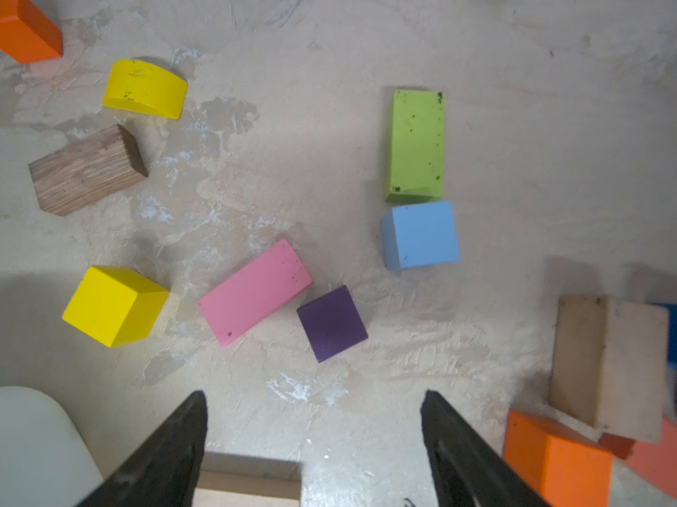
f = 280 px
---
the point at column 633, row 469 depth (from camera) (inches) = 6.3
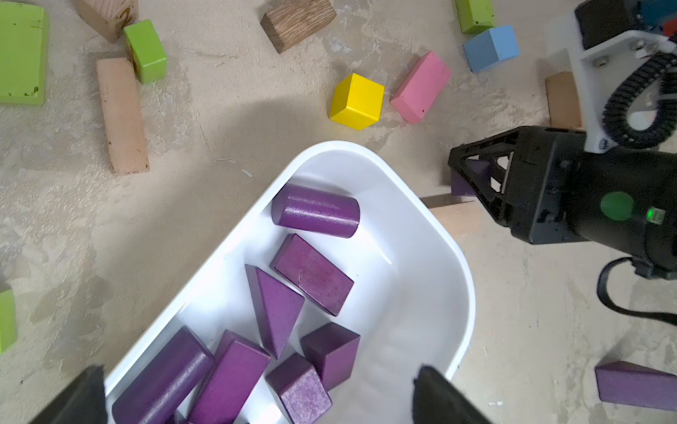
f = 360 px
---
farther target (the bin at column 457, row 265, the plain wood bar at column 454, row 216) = plain wood bar
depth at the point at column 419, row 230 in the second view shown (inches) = 10.9
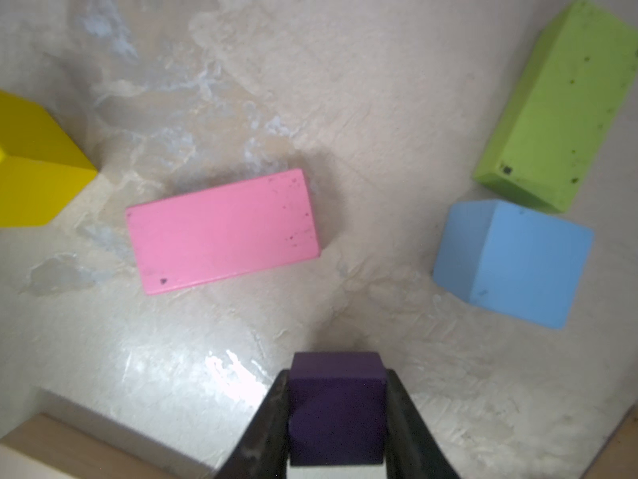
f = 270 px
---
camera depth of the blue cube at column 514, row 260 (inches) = 2.9
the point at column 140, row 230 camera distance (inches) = 3.7
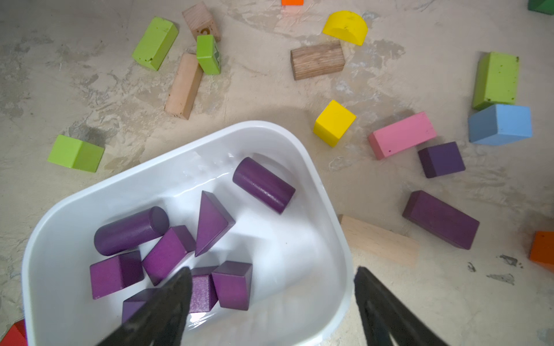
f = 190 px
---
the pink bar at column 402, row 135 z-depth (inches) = 8.3
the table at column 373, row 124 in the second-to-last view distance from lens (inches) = 4.1
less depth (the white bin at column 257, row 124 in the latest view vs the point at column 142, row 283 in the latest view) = white bin at column 257, row 124 in the latest view
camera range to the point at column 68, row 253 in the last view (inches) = 7.3
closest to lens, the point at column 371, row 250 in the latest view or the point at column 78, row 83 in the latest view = point at column 371, row 250 in the latest view
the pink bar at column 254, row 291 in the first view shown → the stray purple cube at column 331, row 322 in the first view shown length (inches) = 1.8
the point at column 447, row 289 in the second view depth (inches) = 11.1
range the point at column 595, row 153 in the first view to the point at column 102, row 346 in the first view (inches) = 12.9
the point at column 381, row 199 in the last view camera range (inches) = 8.4
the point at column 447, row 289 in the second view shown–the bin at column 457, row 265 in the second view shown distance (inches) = 0.8
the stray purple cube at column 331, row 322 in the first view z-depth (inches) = 6.2
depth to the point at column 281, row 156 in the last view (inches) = 8.3
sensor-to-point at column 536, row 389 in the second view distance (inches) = 15.1
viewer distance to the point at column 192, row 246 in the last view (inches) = 8.0
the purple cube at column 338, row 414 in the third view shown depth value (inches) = 3.4
